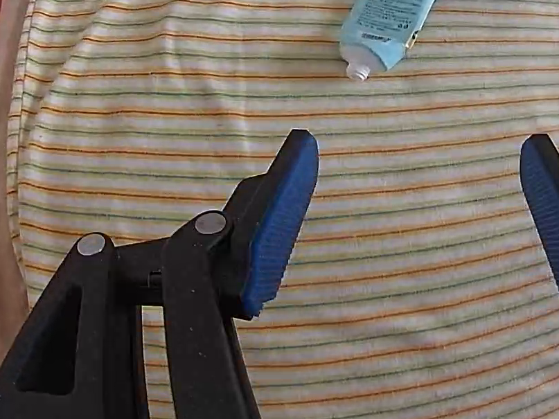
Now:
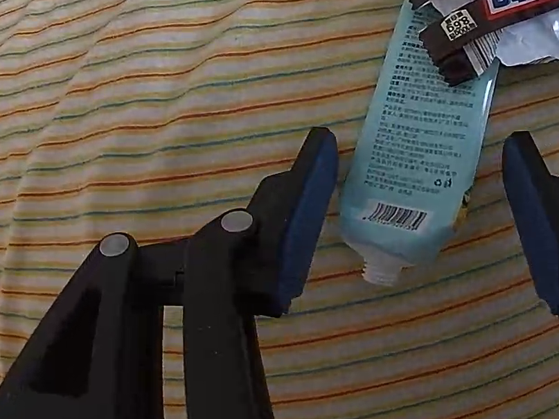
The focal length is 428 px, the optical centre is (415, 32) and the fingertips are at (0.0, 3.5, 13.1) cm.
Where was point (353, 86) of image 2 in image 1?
out of view
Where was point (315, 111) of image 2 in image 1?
out of view
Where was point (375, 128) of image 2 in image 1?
out of view
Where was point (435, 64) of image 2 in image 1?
out of view
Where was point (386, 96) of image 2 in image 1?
out of view
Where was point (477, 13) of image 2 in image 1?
out of view
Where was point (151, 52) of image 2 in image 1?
out of view
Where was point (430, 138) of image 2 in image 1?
[399, 4]
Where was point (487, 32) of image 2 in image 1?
out of view
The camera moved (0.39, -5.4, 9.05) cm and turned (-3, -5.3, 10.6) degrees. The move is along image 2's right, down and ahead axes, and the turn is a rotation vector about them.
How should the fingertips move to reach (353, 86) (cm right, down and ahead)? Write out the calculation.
In image 1: out of view, so can't triangulate
Estimated depth ≈ 13.5 cm
Right of the camera = (x − centre x) × depth / focal length = (353 − 415) × 13.5 / 428 = -2.0 cm
Down from the camera = (y − centre y) × depth / focal length = (86 − 32) × 13.5 / 428 = 1.7 cm
From the fingertips = (right, down, depth) − fingertips = (-2.0, 1.7, 13.5) − (0.0, 3.5, 13.1) = (-2.0, -1.8, 0.4) cm
Between the fingers? maybe
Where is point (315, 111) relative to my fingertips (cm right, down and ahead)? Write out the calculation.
In image 1: out of view, so can't triangulate
Estimated depth ≈ 13.0 cm
Right of the camera = (x − centre x) × depth / focal length = (315 − 415) × 13.0 / 428 = -3.0 cm
Down from the camera = (y − centre y) × depth / focal length = (111 − 32) × 13.0 / 428 = 2.4 cm
From the fingertips = (right, down, depth) − fingertips = (-3.0, 2.4, 13.0) − (0.0, 3.5, 13.1) = (-3.0, -1.1, -0.1) cm
Between the fingers? maybe
